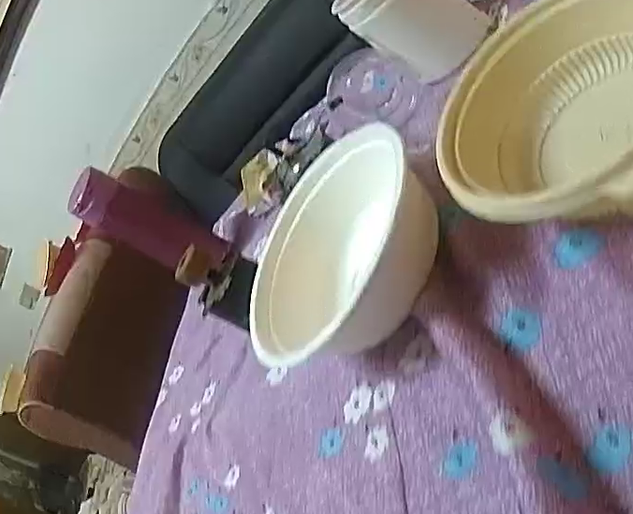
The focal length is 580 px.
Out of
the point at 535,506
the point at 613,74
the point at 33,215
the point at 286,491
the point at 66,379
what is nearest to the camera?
the point at 535,506

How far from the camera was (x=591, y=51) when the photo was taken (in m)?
0.275

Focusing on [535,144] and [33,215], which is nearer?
[535,144]

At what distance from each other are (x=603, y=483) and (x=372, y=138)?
23.5 centimetres

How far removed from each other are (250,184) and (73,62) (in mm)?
1532

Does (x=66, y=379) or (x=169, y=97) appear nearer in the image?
(x=66, y=379)

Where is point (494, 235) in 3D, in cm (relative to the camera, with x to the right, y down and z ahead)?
(9.1, -1.3, 28.9)

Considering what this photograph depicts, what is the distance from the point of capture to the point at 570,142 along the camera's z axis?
0.278 m

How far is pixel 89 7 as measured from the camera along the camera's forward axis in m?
1.693

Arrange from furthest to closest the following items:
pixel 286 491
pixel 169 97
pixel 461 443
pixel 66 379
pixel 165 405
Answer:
pixel 169 97 → pixel 66 379 → pixel 165 405 → pixel 286 491 → pixel 461 443

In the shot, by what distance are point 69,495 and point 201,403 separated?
3210mm

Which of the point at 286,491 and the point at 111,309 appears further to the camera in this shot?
the point at 111,309

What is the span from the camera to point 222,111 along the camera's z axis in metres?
1.696

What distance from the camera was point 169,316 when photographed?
1774 millimetres

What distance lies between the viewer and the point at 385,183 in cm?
35.1

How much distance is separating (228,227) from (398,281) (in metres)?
0.522

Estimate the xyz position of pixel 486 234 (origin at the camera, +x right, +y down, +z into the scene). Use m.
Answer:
(0.088, -0.014, 0.294)

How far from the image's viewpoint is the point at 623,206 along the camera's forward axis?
0.735ft

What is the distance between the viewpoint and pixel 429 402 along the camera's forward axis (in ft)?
0.896

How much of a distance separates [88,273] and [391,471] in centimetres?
159.3

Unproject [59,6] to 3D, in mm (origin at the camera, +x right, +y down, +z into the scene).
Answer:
(-880, -886, 1681)

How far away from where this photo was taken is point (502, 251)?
279 mm

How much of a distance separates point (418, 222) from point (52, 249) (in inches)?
66.39
